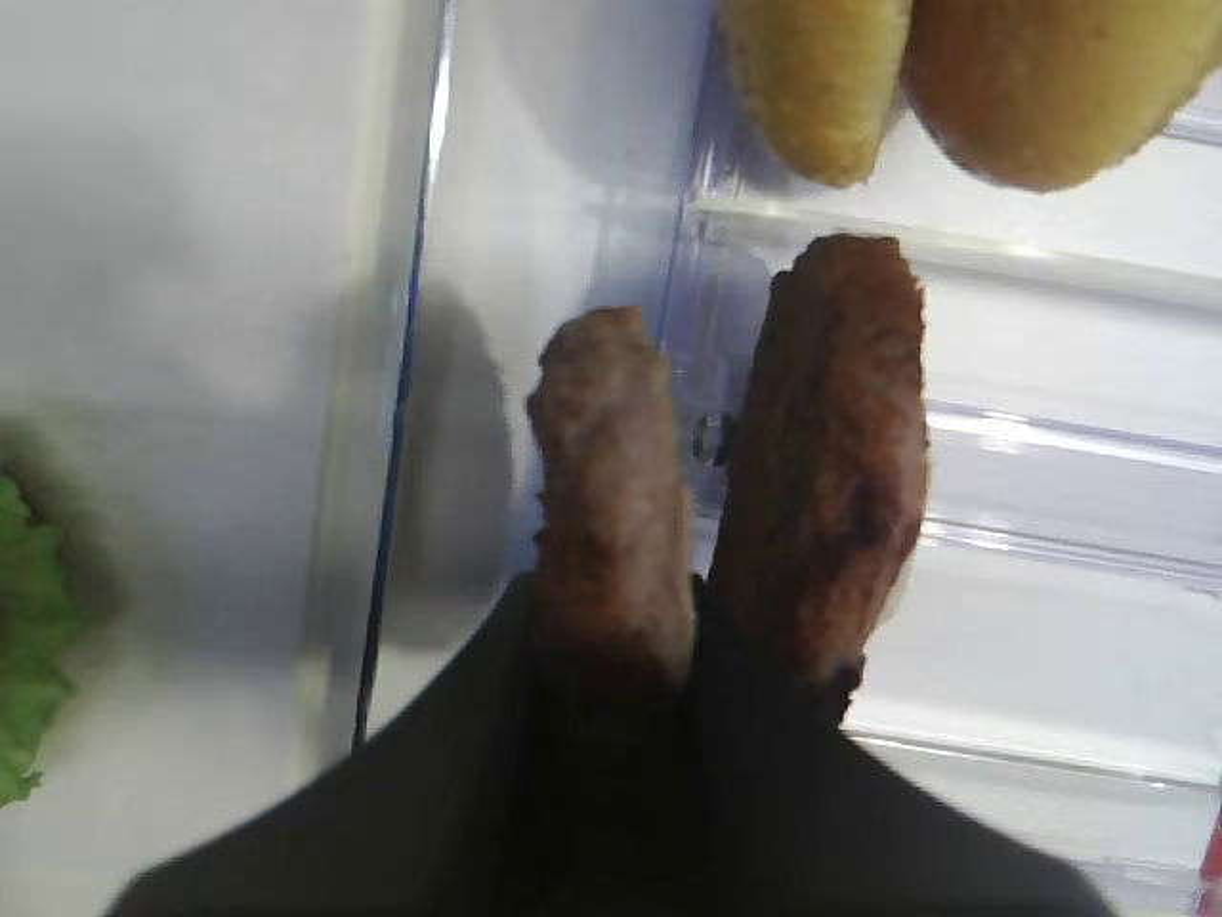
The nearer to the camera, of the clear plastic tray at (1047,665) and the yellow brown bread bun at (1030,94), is the yellow brown bread bun.
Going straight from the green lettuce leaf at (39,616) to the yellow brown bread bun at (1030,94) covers 21.6 cm.
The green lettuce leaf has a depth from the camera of 20.4 cm.
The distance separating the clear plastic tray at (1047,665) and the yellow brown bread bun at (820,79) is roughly 17.4 cm.
